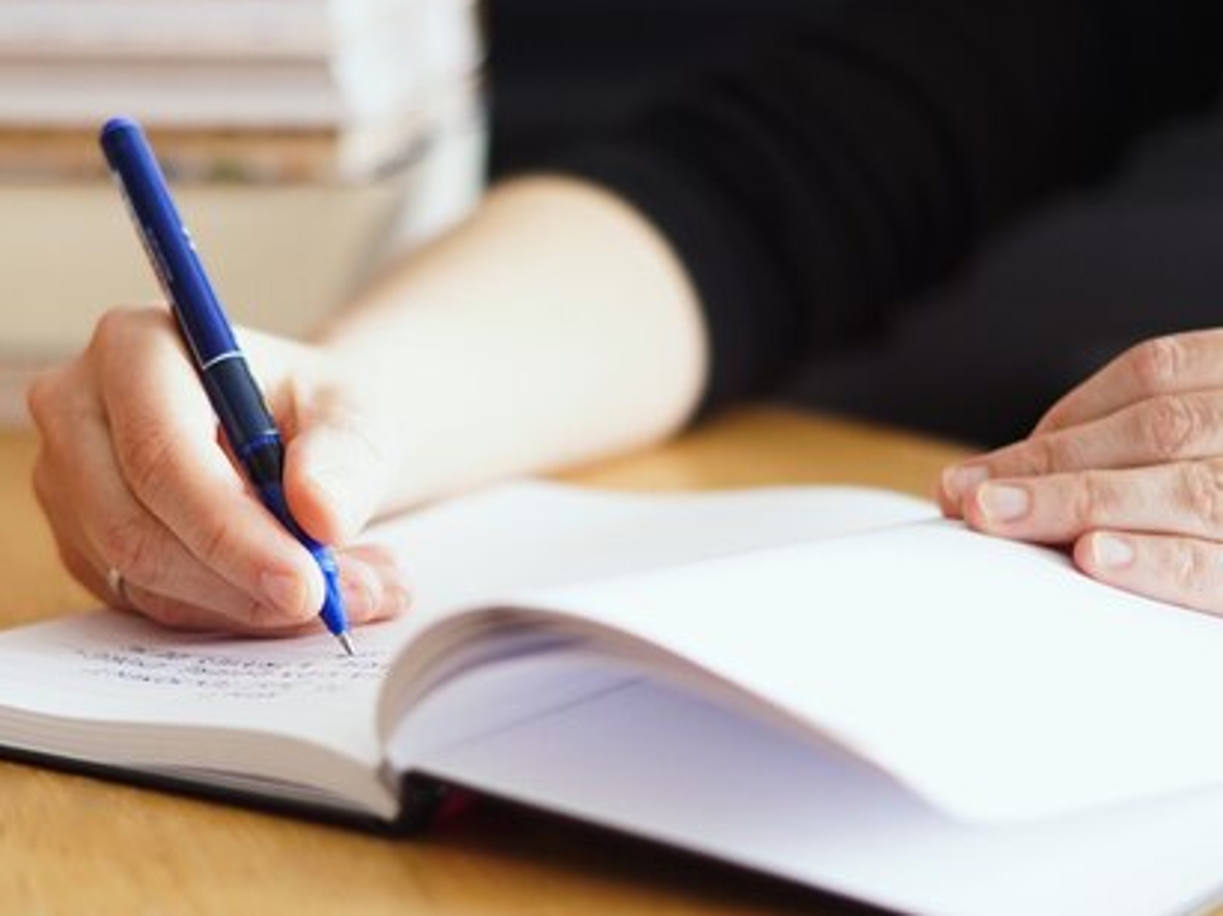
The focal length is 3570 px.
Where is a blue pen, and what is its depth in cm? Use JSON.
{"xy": [215, 349], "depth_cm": 71.7}
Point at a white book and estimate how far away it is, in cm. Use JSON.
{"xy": [7, 81], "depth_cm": 98.2}
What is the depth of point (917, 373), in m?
1.226
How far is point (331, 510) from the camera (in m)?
0.685
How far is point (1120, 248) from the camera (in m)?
1.196
